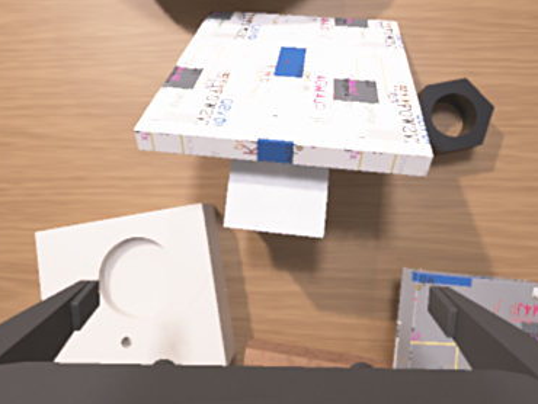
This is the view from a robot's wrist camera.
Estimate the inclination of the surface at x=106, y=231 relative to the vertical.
90°.
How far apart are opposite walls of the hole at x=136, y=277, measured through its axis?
4.4 cm.
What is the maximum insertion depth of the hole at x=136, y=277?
0.7 cm.
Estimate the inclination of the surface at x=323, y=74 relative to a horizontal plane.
44°.
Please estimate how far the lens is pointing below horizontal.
85°.
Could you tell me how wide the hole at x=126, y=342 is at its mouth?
0.6 cm.
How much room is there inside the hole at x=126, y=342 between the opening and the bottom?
0.8 cm.
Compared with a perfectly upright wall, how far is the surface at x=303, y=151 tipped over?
45°.
